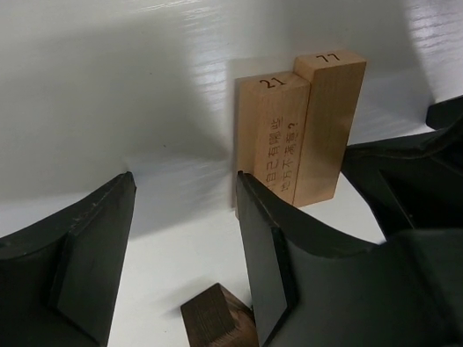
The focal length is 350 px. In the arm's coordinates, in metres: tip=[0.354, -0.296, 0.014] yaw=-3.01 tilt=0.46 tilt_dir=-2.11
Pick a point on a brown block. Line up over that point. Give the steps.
Brown block: pixel (334, 74)
Going straight down, the gripper lands at: (177, 169)
Offset right in the image ≈ 0.058 m
Offset up in the image ≈ 0.045 m
Image right, in the arm's axes = (cos(yaw), sin(yaw)) = (cos(-3.01), sin(-3.01)) = (-0.991, -0.131)
Image up, in the arm's axes = (-sin(yaw), cos(yaw)) = (0.131, -0.991)
Move = offset right · image right + offset up · image up = 0.058 · (-0.991, -0.131) + 0.045 · (0.131, -0.991) = (-0.052, -0.052) m
Goal = tip + move = (0.354, -0.296) + (-0.052, -0.052) = (0.302, -0.348) m
Length of the move = √((-0.052)² + (-0.052)²) = 0.074 m
Lined up before the move (within 0.02 m)? 0.074 ≥ 0.02, so no
